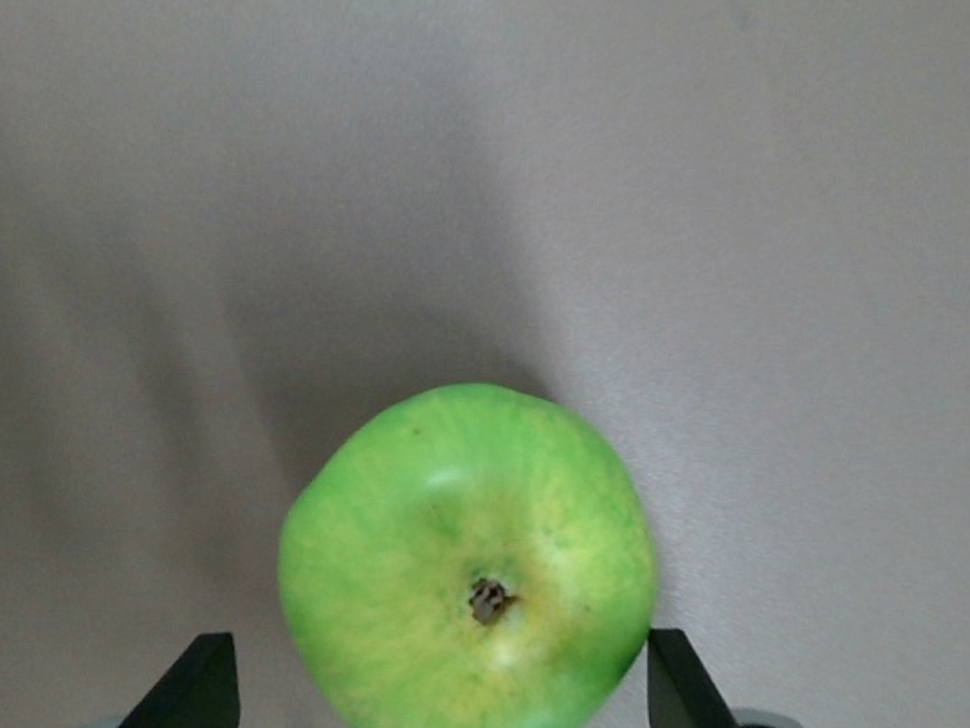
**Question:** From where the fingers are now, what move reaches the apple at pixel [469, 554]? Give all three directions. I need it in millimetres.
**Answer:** Right by 7mm / up by 36mm / back by 39mm

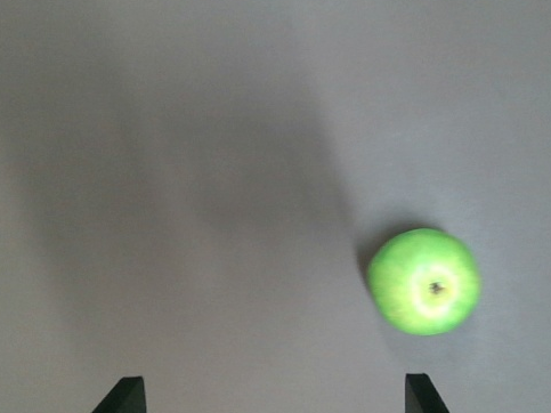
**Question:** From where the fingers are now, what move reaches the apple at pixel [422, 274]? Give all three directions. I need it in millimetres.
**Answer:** Right by 90mm / up by 10mm / forward by 132mm

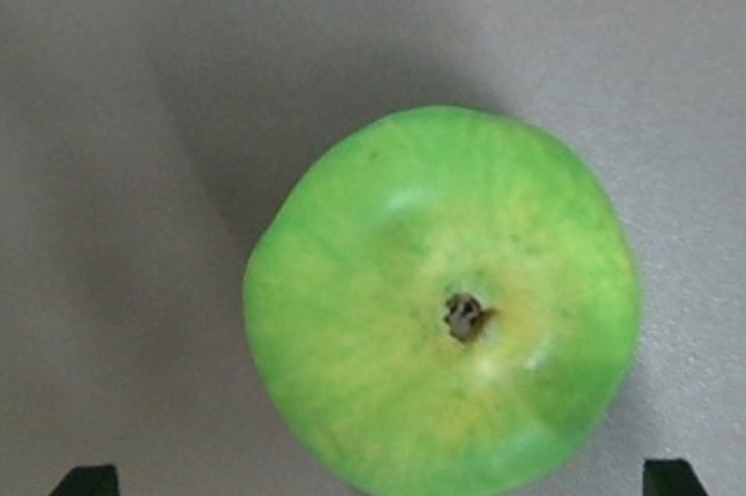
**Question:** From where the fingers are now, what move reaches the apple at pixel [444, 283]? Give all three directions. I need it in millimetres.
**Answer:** Right by 11mm / up by 39mm / back by 7mm

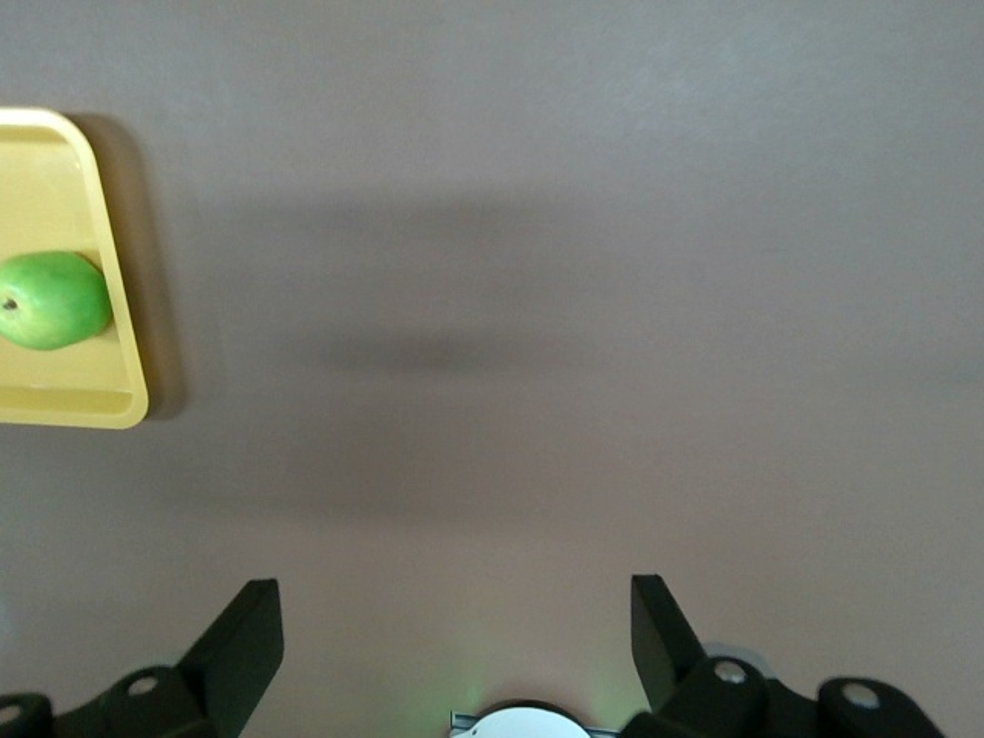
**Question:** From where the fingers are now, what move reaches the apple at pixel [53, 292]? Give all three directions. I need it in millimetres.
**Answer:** Left by 323mm / up by 86mm / forward by 298mm

